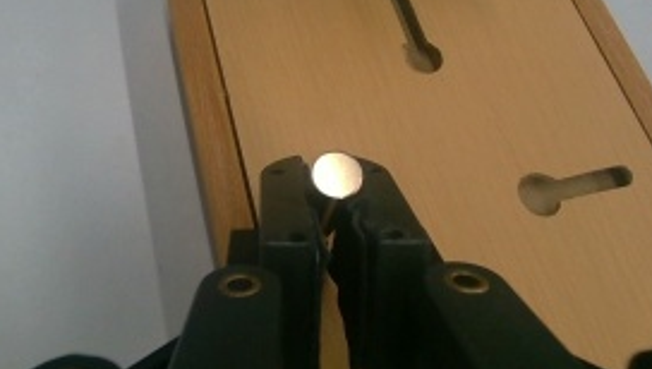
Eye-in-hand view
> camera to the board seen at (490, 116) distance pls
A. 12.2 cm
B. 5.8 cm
A
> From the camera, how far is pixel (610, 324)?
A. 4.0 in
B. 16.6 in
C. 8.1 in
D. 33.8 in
A
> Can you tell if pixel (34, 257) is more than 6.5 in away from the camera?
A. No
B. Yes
A
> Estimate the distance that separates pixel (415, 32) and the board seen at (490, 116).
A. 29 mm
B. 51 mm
A
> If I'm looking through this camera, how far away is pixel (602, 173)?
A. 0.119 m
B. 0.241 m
A
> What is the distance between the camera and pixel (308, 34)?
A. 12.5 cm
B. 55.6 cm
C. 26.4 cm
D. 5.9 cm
A
